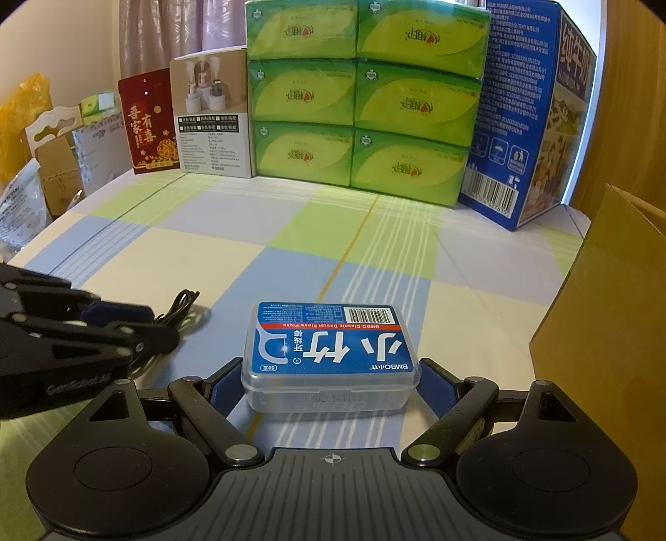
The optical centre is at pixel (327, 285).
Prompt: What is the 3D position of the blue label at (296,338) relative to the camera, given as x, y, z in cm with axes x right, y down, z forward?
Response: (-1.5, 2.1, 13.1)

